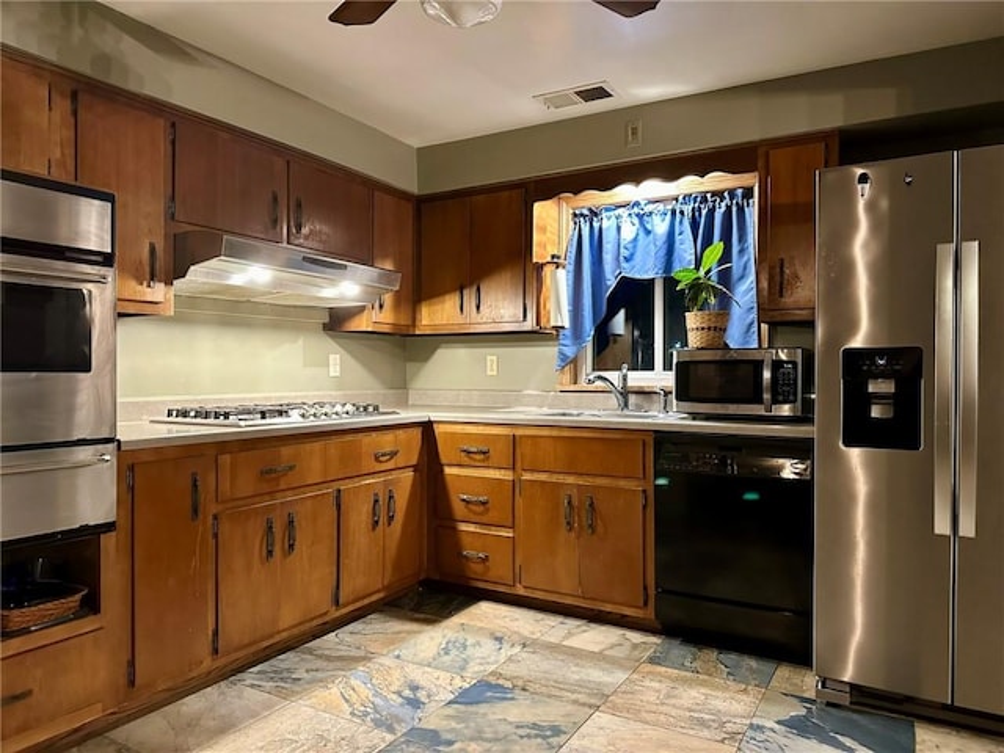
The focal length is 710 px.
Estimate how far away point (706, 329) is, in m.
3.146
